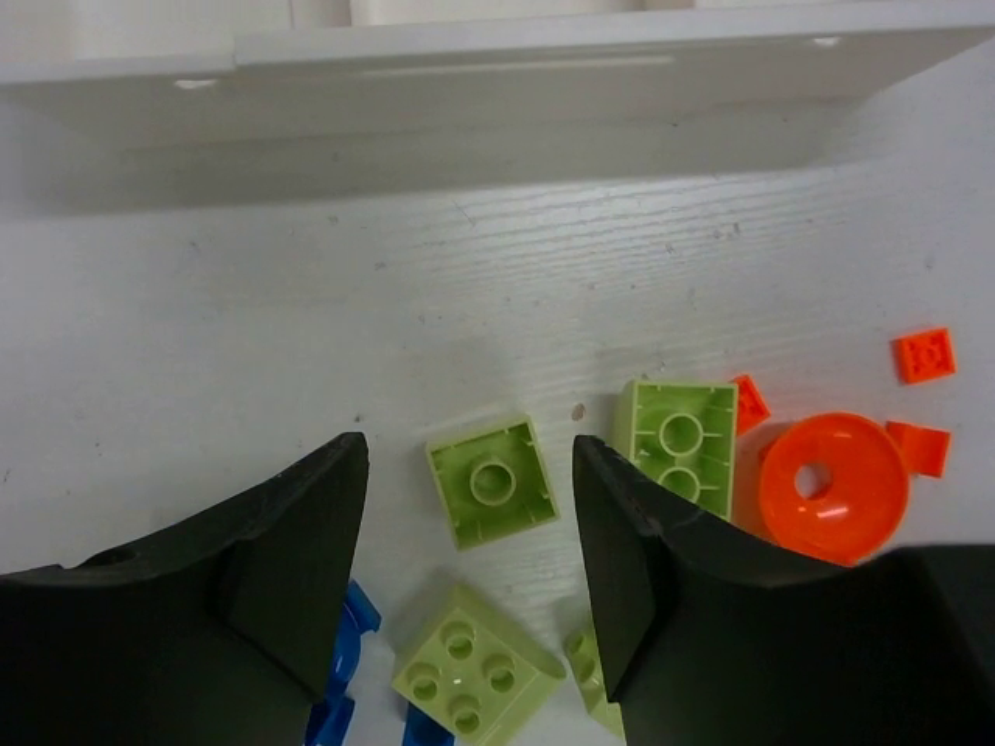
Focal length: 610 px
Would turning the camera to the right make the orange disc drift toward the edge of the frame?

no

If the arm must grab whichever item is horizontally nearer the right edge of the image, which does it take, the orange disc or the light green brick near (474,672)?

the orange disc

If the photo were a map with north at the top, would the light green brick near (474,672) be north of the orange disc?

no

